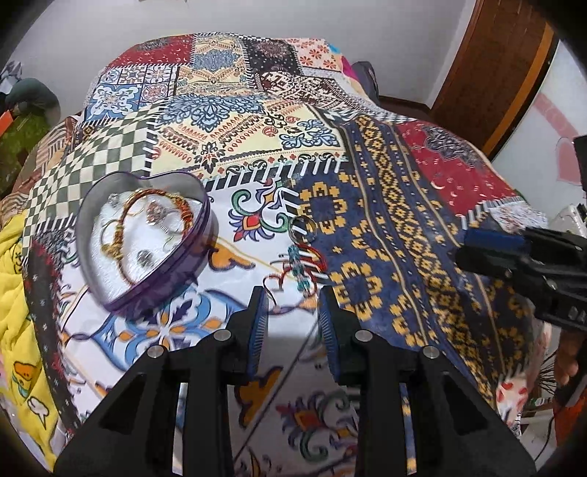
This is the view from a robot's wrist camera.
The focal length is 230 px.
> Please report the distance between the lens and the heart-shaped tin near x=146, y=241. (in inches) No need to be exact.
about 4 inches
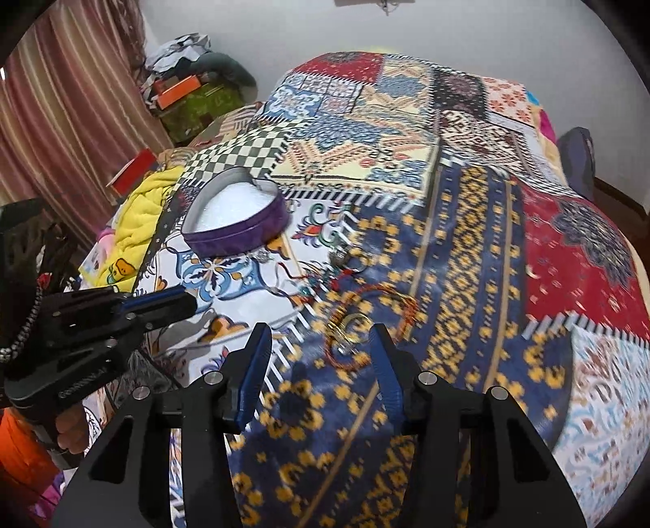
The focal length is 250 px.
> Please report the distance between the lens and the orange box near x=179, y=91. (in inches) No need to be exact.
about 41 inches
